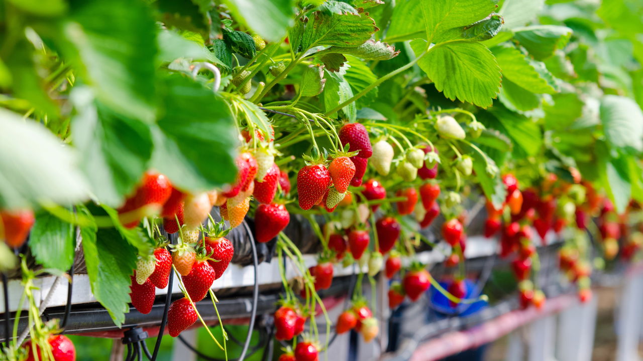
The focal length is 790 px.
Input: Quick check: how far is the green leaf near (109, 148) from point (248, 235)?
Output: In the real scene, the green leaf near (109, 148) and point (248, 235) are separated by 38.5 centimetres, point to point.
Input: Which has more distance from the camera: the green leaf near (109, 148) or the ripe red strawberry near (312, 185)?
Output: Comparing how far the ripe red strawberry near (312, 185) and the green leaf near (109, 148) are from the camera, the farther is the ripe red strawberry.
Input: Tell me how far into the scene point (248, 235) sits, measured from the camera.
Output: Point (248, 235) lies at roughly 82.1 centimetres from the camera.
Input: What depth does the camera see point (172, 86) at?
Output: The estimated depth of point (172, 86) from the camera is 47.8 centimetres.
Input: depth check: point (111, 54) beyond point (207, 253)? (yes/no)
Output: no
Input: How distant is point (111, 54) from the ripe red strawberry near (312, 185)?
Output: The distance of the ripe red strawberry near (312, 185) from point (111, 54) is about 25.8 centimetres.
